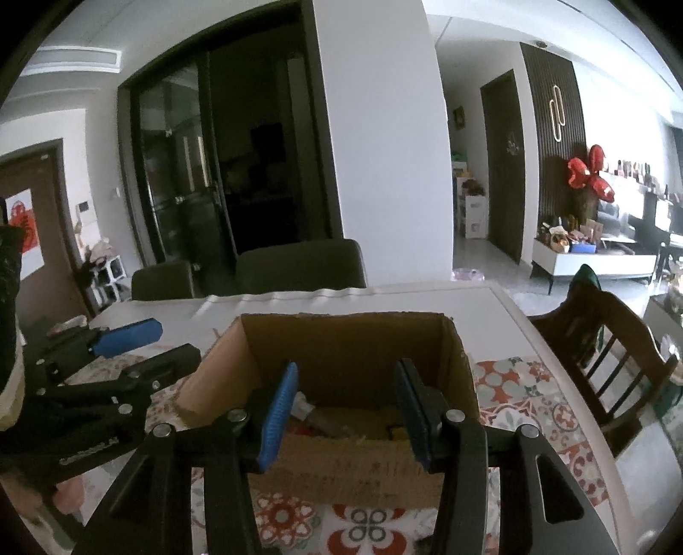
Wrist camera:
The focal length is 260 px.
Checking: how far is the spot at [413, 114] from my camera right now? Roughly 1.06 m
Camera distance of the spot at [422, 122]? Roughly 1.07 m
What's the 3D distance the spot at [525, 240] to the spot at [552, 291]? Roughly 0.65 m
More than 0.7 m between the camera and the spot at [440, 217]? (yes/no) Yes
Give me the range from the camera to the spot at [525, 240]. Roughly 2.18 m
Tell me which of the spot at [215, 228] and the spot at [552, 291] sits nearer to the lens. The spot at [215, 228]
What's the distance from my viewpoint to the spot at [156, 247]? Roughly 1.62 m
Now find how far the spot at [413, 114] is from the spot at [156, 247]. Roughly 1.96 m
